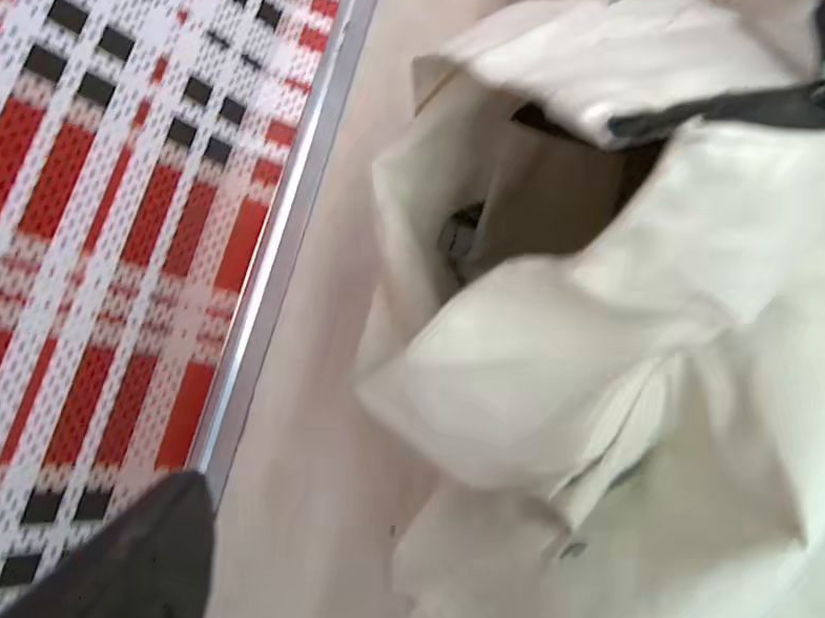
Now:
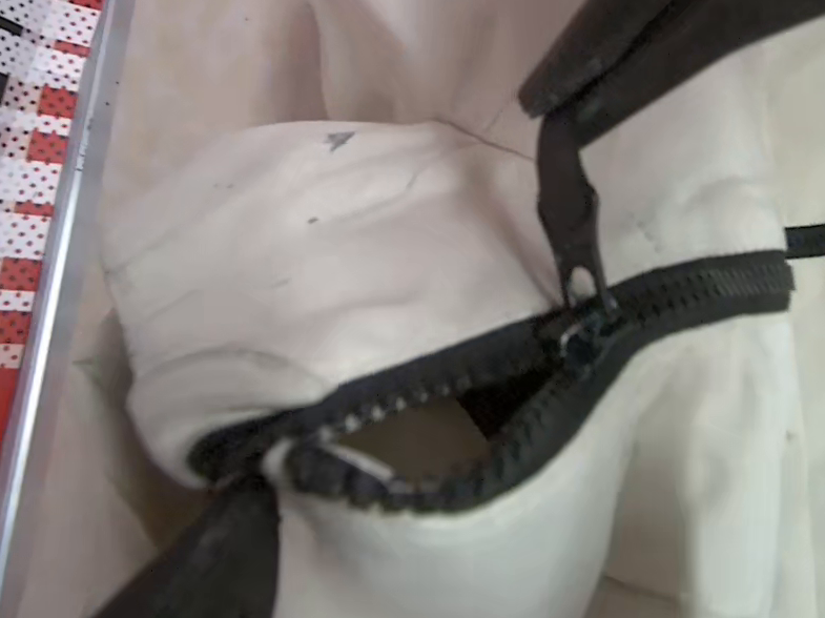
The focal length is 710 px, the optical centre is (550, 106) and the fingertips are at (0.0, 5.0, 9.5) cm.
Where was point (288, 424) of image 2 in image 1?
[647, 120]
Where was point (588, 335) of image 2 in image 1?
out of view
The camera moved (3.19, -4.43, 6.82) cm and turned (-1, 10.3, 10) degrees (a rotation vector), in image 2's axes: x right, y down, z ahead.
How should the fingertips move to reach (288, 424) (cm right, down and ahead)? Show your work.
In image 1: (647, 120)
Lens distortion: small
Corrected for the turn = (647, 120) rotated by (1, -10.3, -10) degrees = (519, 102)
Parallax in y = 102 - 424 = -322 px
Pixels from centre = 102 - 106 = -4 px
Depth = (focal length * move down - pixels from centre * move ahead) / parallax = (710 * (-4.43) - (-4) * 6.82) / (-322) = (-3145.3 - (-27.28)) / (-322) = -3118.02 / (-322) = 9.7 cm
Right of the camera: about -3.6 cm
Down from the camera: about 4.1 cm
From the fingertips = (right, down, depth) - fingertips = (-3.6, 4.1, 9.7) - (0.0, 5.0, 9.5) = (-3.6, -0.9, 0.2) cm
Between the fingers? maybe
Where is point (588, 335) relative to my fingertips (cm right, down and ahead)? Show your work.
In image 1: out of view, so can't triangulate
Estimated depth: about 10.2 cm
Right of the camera: about 0.5 cm
Down from the camera: about 3.1 cm
From the fingertips = (right, down, depth) - fingertips = (0.5, 3.1, 10.2) - (0.0, 5.0, 9.5) = (0.5, -1.9, 0.7) cm
Between the fingers? maybe
